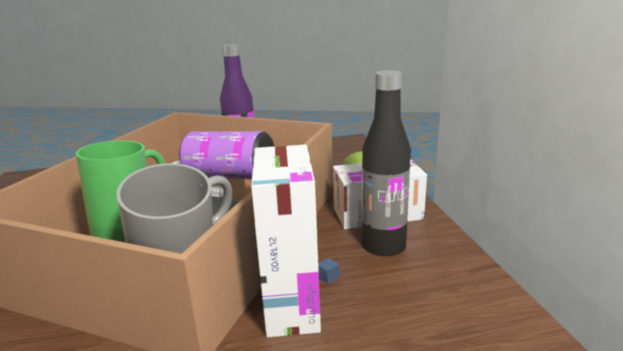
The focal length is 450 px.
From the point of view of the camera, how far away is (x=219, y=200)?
64.9cm

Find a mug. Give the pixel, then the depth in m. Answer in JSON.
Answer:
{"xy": [108, 181], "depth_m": 0.511}

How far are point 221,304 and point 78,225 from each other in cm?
30.9

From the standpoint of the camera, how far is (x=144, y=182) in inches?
19.05

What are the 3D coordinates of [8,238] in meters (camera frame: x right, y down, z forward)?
(-0.311, 0.065, 0.466)

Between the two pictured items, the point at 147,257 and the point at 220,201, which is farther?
the point at 220,201

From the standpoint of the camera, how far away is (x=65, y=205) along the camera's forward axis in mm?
617

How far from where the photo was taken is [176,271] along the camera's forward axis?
396 mm

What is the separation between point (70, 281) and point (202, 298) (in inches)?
5.77

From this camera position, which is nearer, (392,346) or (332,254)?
(392,346)

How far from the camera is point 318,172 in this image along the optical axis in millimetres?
694

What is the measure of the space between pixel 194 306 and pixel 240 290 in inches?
3.46

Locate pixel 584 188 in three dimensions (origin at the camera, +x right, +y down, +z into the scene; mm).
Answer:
(402, 19, 670)

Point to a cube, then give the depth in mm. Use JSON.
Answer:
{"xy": [328, 271], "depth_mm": 536}

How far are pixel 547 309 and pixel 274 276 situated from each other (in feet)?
1.899

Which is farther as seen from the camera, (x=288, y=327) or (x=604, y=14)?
(x=604, y=14)

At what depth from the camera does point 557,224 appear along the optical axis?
0.736m

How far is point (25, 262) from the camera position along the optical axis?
1.552ft

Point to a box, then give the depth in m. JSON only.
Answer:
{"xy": [286, 239], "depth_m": 0.421}

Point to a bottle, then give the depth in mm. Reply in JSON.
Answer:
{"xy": [386, 172], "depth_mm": 543}

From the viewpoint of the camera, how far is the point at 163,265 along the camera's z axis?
0.398 metres
